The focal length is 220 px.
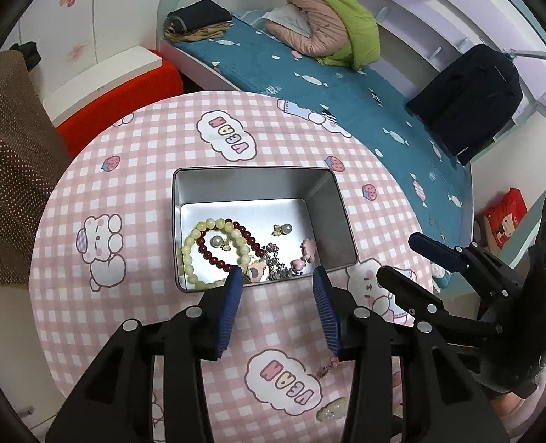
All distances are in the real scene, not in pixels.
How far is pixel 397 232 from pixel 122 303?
14.16 inches

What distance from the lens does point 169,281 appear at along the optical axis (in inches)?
7.26

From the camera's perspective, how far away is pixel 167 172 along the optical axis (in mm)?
221

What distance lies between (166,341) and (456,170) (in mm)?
1630

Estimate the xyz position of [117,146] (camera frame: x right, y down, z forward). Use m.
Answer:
(-0.197, -0.093, 0.211)

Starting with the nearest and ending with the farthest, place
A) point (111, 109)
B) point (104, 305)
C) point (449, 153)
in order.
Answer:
point (104, 305)
point (111, 109)
point (449, 153)

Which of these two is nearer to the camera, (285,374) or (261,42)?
(285,374)

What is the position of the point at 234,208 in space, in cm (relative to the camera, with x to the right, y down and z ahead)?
(-4.0, -1.3, 22.8)

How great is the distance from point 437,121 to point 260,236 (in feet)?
4.708

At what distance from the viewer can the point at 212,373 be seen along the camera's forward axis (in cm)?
16.3

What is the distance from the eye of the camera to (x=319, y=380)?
0.185 meters

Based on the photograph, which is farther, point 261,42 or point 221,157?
point 261,42

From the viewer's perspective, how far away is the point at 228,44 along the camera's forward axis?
0.822 meters

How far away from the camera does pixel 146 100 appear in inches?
31.69

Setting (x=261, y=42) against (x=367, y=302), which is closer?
(x=367, y=302)

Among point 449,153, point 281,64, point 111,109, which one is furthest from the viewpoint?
point 449,153

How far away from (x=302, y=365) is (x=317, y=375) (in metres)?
0.024

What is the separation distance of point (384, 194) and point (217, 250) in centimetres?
25.8

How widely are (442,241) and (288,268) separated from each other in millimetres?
855

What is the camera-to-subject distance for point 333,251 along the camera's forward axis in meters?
0.208

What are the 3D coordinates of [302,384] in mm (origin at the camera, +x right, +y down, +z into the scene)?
(30, 171, 180)

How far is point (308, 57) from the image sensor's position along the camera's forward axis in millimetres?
979

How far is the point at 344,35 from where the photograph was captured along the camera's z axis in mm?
808
